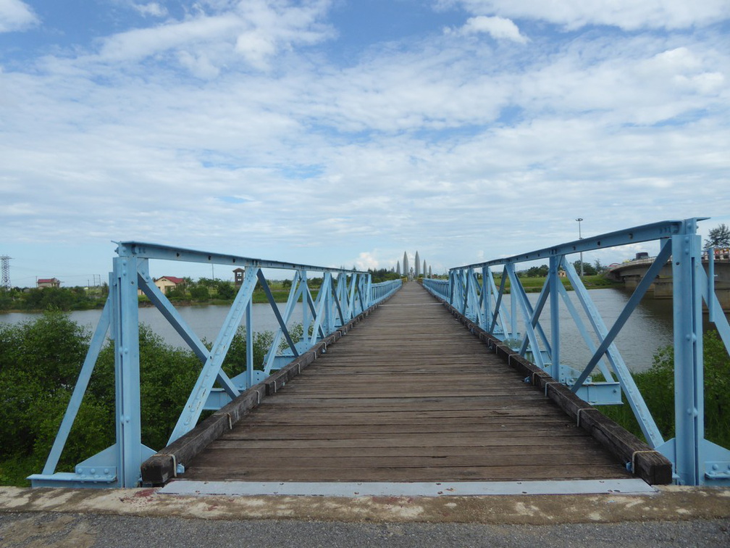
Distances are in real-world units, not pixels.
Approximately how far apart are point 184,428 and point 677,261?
9.15ft

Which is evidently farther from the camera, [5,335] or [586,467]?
[5,335]

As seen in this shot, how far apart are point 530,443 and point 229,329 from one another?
2.09 metres

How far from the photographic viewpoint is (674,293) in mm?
2309

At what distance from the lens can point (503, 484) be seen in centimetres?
244

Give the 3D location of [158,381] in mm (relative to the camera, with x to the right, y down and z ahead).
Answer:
(-5698, 2964, 13516)

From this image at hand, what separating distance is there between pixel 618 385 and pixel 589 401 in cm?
34

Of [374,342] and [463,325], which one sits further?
[463,325]

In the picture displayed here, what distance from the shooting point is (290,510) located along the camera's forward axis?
7.14 feet

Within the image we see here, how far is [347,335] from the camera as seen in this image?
844 centimetres

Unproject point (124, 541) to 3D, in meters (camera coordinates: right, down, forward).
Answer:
(-0.95, 1.06, 1.94)

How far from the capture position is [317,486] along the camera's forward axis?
8.07ft

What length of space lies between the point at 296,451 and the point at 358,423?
0.65 m

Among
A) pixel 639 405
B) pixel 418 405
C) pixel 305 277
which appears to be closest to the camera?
pixel 639 405

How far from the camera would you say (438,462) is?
2777 millimetres

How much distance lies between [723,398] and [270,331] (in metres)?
16.3

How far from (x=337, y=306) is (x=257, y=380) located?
13.2 ft

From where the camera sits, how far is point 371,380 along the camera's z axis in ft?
16.3

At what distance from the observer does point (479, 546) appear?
6.15 ft

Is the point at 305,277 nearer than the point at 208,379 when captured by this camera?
No

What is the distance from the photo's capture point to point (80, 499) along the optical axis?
2.28m

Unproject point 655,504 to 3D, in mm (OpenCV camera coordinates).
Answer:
(1258, 997, 2127)

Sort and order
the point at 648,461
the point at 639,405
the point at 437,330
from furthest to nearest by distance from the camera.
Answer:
the point at 437,330, the point at 639,405, the point at 648,461
